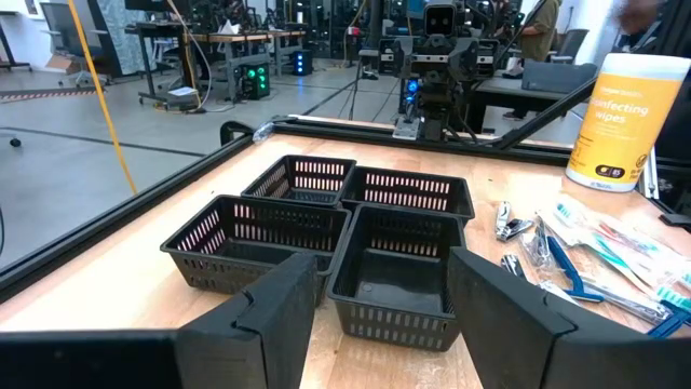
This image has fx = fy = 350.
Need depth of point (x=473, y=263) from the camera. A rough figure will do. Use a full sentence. The depth of point (x=473, y=263) is 9 cm.
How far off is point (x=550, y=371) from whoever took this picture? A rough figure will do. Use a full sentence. The estimated depth of point (x=550, y=371) from the camera is 6 cm.
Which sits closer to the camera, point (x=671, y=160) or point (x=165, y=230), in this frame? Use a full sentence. In the depth comparison of point (x=671, y=160) and point (x=165, y=230), the closer one is point (x=165, y=230).
